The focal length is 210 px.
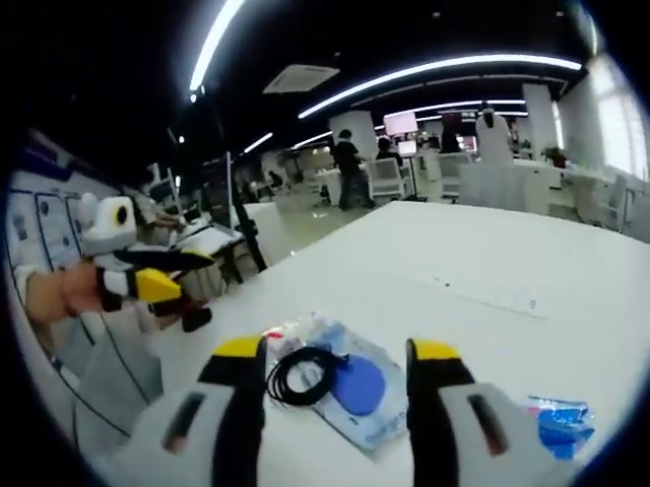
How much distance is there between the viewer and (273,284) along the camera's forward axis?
57.7cm

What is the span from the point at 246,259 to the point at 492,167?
233.3 centimetres

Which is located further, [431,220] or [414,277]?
[431,220]

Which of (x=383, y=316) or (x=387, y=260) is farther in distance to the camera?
(x=387, y=260)

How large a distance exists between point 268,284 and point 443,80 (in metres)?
5.368

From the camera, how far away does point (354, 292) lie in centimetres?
46.6

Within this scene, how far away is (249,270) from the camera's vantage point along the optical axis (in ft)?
7.182

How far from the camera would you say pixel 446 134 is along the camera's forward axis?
2.160 m

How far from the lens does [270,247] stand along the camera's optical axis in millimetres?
2037

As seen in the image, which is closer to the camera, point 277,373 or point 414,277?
point 277,373

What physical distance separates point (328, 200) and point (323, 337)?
4.667 meters

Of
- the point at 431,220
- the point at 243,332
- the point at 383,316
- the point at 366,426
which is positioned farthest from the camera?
the point at 431,220

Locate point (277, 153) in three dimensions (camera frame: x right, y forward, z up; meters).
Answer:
(-1.540, 5.324, 2.581)

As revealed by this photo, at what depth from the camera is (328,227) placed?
10.935ft

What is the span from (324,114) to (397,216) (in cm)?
543.4

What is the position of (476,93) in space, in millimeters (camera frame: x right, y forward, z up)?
(3405, 3199, 3670)

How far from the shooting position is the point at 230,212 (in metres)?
0.538

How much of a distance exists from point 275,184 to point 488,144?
16.571ft

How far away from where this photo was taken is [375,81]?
10.164ft

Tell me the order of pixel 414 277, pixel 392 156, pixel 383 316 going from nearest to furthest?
1. pixel 383 316
2. pixel 414 277
3. pixel 392 156

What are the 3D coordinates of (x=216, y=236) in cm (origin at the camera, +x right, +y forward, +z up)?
(-39.7, 64.7, 3.6)

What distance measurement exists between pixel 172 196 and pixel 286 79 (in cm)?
347.4

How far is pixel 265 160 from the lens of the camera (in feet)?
17.485
